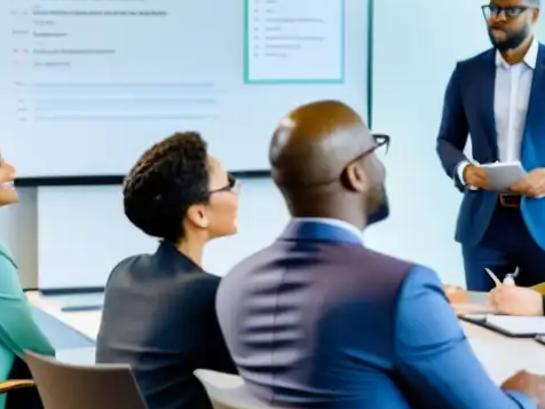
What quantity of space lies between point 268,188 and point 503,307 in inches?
144

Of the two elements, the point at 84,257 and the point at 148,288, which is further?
the point at 84,257

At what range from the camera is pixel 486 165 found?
17.9 feet

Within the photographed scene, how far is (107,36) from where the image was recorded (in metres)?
7.53

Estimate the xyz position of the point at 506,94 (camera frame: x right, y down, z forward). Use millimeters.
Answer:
(886, -416, 5905)

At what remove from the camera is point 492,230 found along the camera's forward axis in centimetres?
566

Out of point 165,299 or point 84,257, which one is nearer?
point 165,299

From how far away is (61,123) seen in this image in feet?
24.7

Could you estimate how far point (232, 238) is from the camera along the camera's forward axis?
792 cm

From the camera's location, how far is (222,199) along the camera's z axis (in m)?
3.54

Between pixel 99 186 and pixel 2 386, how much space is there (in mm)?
3720

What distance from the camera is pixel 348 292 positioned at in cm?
265

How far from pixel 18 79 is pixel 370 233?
1930 mm

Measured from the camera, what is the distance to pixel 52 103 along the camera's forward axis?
7494 mm

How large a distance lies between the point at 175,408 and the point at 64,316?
1882 millimetres

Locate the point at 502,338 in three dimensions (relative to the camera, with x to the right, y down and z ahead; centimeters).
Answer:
(59, 34, 401)

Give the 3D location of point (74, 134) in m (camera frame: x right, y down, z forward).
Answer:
(-0.94, -0.33, 7.55)

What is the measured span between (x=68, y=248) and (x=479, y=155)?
8.14ft

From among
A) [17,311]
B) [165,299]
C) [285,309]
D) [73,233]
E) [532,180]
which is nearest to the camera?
[285,309]

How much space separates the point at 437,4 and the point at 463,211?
8.34ft

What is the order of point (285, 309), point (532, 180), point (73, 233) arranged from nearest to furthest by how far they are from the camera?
point (285, 309)
point (532, 180)
point (73, 233)

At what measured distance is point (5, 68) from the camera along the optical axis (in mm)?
7404

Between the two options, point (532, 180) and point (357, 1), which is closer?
point (532, 180)
